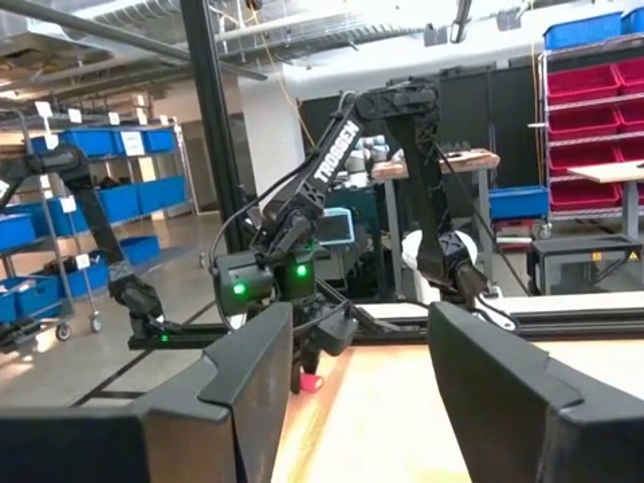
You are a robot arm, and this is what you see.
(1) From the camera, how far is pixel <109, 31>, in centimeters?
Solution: 366.5 cm.
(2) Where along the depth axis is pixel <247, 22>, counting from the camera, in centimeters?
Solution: 441.2 cm.
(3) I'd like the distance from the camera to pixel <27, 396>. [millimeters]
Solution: 2500 mm.
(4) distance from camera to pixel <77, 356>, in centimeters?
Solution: 300.3 cm.
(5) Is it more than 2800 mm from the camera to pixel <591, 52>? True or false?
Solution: True.
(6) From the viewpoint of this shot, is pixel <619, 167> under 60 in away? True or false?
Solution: False.
